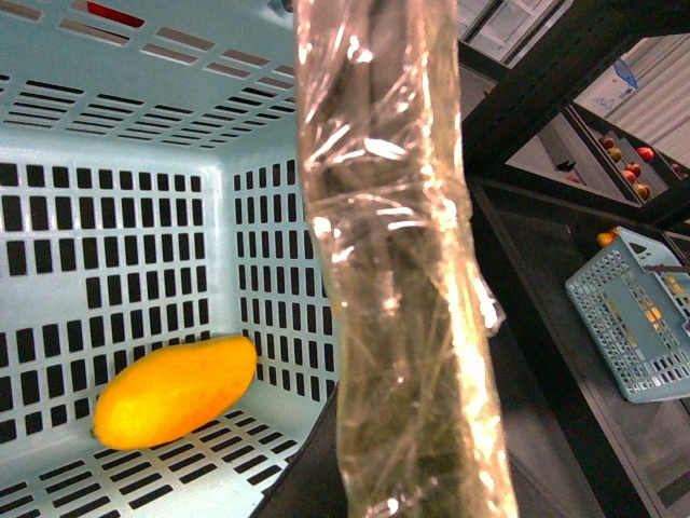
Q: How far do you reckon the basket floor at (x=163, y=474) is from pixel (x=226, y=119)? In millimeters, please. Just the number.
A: 219
